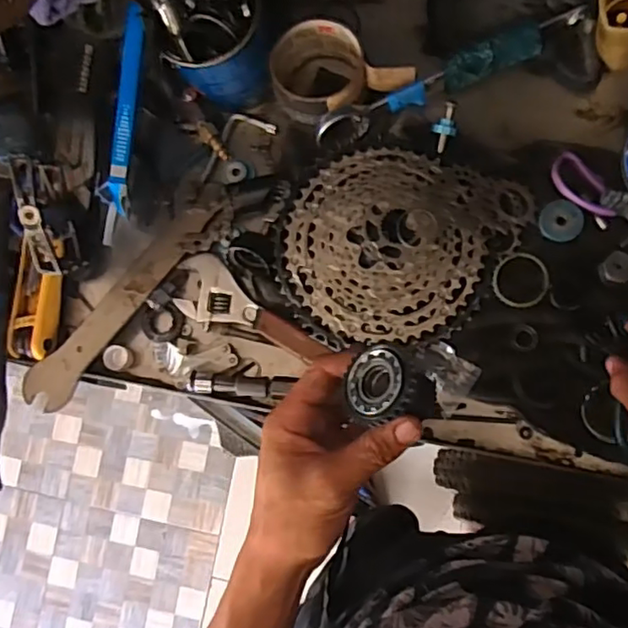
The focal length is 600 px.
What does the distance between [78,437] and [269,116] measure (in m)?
1.145

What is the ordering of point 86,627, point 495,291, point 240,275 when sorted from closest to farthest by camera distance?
point 495,291 < point 240,275 < point 86,627

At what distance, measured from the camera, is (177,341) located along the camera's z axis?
565 millimetres

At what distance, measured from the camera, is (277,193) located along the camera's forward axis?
22.39 inches

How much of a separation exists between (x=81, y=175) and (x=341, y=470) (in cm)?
40.6

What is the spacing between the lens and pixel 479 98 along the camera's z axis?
0.553m

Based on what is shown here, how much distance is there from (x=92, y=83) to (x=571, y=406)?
529 millimetres

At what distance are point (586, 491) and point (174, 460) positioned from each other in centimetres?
104.0

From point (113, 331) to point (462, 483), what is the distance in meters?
0.541

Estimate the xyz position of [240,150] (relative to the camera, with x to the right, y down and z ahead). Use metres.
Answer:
(-0.068, -0.157, 0.600)

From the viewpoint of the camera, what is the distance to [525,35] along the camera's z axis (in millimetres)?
519

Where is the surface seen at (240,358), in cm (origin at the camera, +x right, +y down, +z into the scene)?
(-6.6, 4.2, 56.8)

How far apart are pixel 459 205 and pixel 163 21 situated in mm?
290

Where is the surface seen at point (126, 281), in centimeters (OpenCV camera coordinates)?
(-17.3, -2.9, 58.2)

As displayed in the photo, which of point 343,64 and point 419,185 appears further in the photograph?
point 343,64

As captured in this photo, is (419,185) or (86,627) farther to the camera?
(86,627)

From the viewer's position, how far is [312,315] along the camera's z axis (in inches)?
21.21

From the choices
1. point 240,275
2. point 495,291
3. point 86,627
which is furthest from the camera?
point 86,627

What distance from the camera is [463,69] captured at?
0.523 metres

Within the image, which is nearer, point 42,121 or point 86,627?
point 42,121

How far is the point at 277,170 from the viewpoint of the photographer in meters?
0.583

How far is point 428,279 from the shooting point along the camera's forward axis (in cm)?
51.7

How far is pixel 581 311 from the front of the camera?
495 mm
